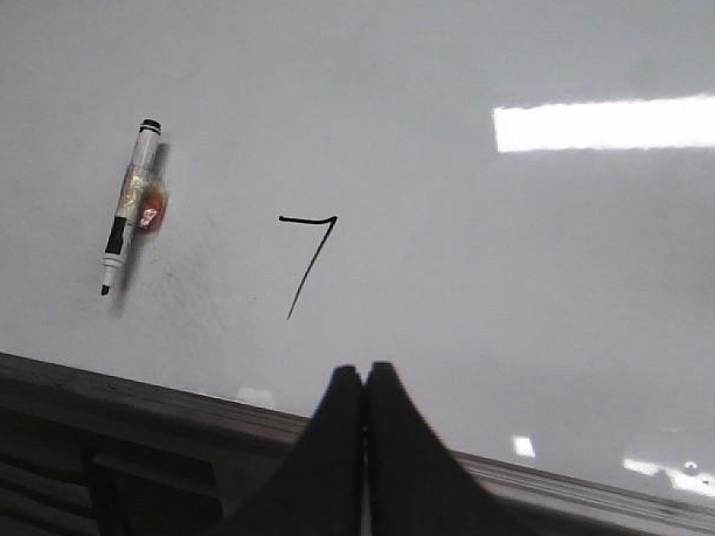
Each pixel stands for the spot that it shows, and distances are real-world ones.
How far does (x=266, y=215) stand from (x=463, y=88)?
6.28 inches

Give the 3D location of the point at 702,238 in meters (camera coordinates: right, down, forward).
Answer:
(0.181, -0.015, 0.300)

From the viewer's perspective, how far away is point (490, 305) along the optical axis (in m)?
0.331

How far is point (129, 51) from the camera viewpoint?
0.492 metres

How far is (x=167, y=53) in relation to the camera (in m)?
0.476

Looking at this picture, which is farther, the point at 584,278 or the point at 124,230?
the point at 124,230

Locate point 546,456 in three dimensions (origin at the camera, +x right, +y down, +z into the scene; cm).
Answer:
(9.8, 9.7, 30.1)

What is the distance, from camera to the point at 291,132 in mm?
415

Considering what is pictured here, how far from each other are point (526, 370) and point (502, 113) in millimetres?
159

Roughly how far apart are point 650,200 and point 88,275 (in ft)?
1.303

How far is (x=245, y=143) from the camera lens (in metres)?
0.427

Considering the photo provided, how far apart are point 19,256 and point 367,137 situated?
311mm

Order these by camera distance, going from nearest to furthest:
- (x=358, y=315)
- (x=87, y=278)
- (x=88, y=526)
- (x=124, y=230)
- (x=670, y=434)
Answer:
(x=670, y=434)
(x=358, y=315)
(x=124, y=230)
(x=87, y=278)
(x=88, y=526)

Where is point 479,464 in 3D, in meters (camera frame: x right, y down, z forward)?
(0.065, 0.105, 0.311)

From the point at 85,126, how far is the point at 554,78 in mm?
376

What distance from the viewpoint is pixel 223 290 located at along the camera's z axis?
403 millimetres

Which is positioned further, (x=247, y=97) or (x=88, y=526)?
(x=88, y=526)

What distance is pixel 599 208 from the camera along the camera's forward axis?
1.058 feet

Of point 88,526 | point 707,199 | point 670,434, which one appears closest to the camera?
point 670,434

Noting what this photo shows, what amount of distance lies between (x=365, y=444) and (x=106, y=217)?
423mm

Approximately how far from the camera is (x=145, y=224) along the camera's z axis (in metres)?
0.435

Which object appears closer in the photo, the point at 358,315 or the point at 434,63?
the point at 358,315

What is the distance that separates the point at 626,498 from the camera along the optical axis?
281mm
